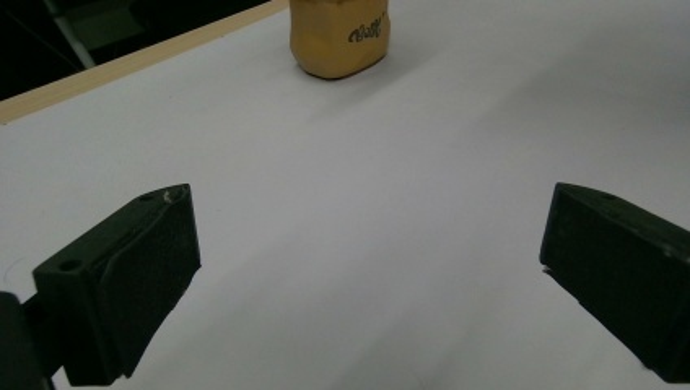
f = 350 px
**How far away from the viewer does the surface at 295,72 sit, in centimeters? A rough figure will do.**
30 centimeters

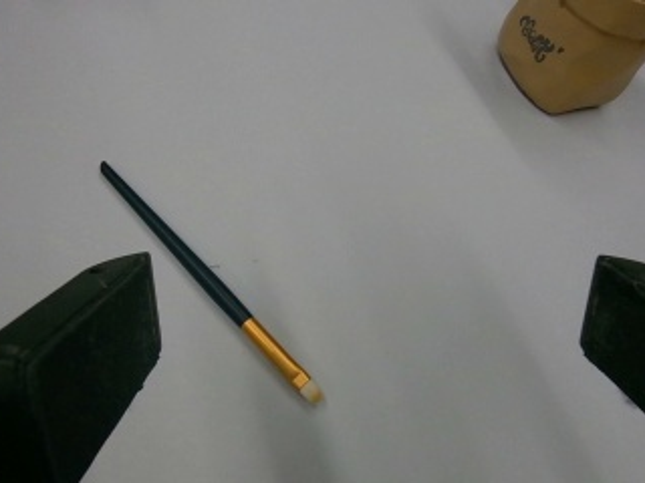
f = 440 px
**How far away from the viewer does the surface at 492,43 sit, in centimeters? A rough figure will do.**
30 centimeters

